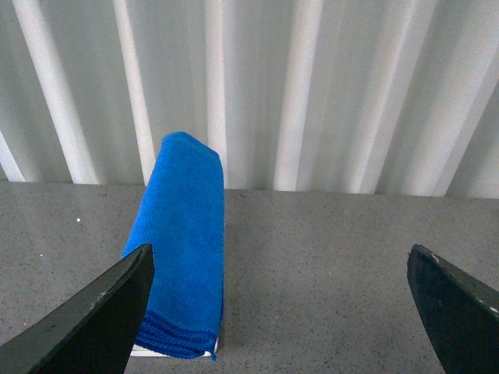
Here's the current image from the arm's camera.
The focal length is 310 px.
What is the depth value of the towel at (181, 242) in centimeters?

29.1

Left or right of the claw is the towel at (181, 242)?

left

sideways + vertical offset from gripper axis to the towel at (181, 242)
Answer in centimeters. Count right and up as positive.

[-7.2, -11.8]

